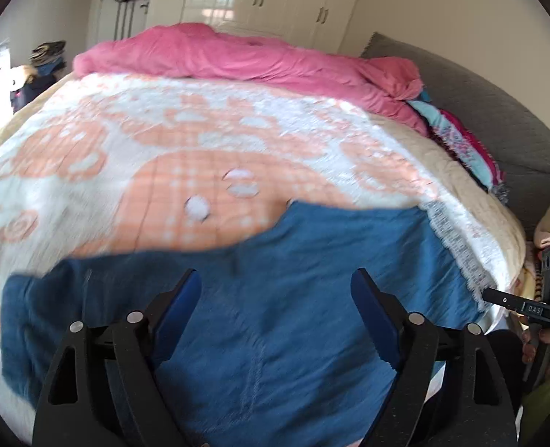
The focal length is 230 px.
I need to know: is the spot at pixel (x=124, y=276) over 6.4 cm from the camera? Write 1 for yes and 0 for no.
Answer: 1
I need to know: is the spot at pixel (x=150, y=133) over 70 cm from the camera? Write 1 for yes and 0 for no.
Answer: 0
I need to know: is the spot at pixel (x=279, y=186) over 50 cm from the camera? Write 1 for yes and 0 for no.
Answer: 0
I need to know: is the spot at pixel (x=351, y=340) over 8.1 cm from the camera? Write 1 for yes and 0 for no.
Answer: 1
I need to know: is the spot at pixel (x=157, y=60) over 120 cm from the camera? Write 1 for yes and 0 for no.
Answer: 0
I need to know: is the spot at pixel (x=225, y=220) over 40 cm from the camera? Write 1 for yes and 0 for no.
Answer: 0
